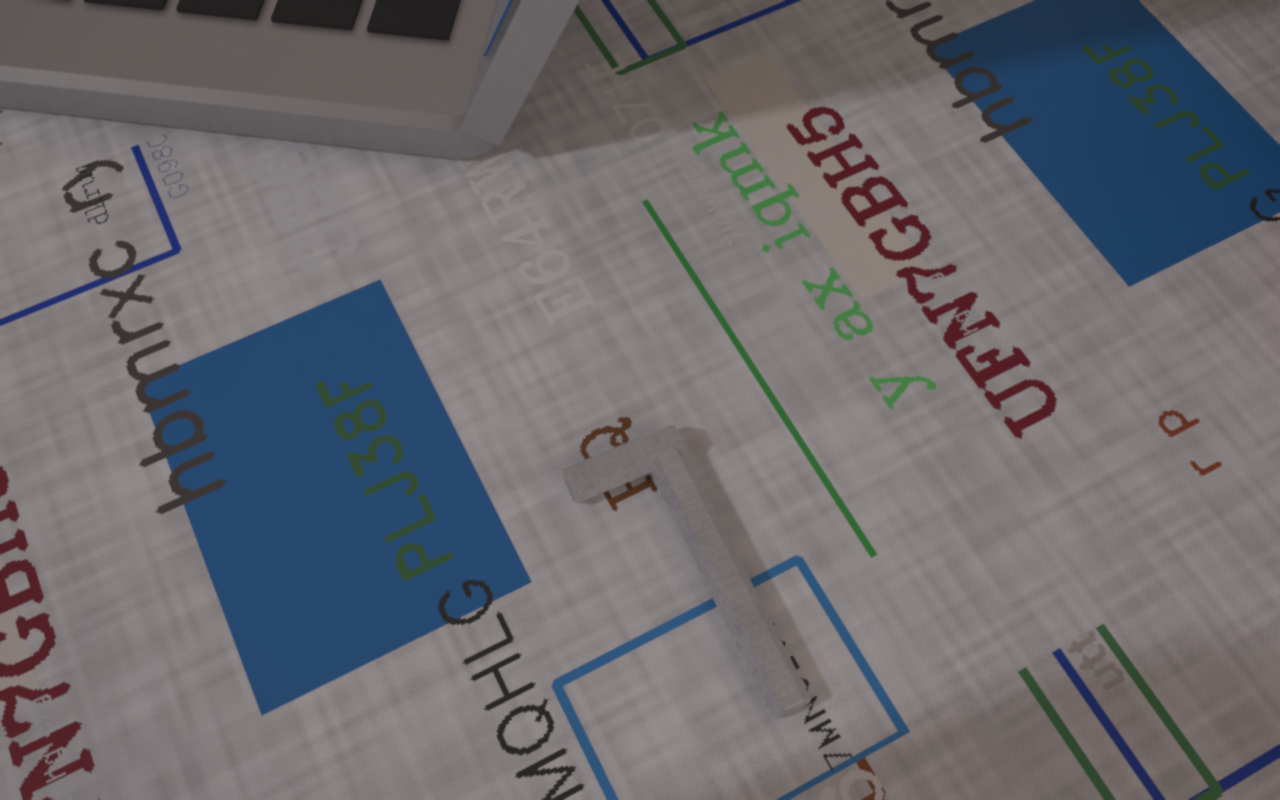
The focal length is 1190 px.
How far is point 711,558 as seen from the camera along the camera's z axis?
0.609ft

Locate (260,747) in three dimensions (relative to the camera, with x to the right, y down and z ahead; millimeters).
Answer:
(-57, 52, 179)

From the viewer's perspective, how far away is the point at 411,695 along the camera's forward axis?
0.182 meters

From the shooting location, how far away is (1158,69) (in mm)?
237

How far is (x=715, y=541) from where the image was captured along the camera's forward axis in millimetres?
187

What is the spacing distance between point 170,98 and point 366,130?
0.037 meters

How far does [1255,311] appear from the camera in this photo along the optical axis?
21.1 centimetres

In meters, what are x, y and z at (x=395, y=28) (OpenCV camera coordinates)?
(-0.047, -0.071, 0.227)

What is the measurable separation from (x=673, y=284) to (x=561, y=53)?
60 mm

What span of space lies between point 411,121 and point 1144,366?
0.453ft

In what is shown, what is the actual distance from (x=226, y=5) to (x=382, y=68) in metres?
0.035

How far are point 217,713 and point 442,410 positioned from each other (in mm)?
60

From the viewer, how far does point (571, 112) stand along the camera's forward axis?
23.4 centimetres

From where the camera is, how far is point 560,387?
206mm

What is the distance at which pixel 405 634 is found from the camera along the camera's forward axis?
18.7cm

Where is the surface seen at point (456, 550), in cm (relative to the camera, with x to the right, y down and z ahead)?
(-3.0, 2.4, 19.3)

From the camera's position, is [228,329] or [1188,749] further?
[228,329]

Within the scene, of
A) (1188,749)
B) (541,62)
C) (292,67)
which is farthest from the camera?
(292,67)

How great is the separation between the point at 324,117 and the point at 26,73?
0.058 m

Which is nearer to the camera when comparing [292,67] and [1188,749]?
[1188,749]

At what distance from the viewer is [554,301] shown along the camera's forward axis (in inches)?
8.43

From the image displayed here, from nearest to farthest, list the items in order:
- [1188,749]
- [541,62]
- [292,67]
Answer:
[1188,749]
[541,62]
[292,67]
